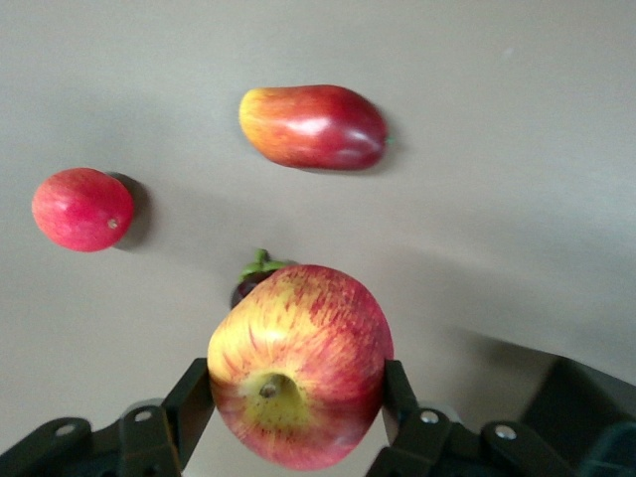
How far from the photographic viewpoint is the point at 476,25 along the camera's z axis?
0.966 ft

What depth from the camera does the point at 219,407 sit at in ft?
0.467

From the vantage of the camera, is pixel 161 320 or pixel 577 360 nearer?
pixel 577 360

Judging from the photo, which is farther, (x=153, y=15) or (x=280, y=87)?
(x=153, y=15)

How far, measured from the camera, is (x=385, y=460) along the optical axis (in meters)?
0.087

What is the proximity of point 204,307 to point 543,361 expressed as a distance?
32.0 cm

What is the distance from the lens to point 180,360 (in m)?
0.409

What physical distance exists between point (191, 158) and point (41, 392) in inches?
13.78

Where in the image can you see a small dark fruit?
[256, 277]

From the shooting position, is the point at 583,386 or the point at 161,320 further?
the point at 161,320

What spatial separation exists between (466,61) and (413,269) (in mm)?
174

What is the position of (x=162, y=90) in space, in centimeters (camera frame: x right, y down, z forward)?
(-14.6, -14.0, 35.3)

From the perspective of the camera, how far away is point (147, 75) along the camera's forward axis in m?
0.352

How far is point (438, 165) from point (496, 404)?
0.733 ft

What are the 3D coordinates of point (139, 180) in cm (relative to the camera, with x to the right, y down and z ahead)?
(-17.8, -6.1, 37.6)

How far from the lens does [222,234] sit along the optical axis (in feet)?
1.212

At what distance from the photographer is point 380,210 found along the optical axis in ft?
1.101

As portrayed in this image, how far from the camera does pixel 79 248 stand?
34.2 cm
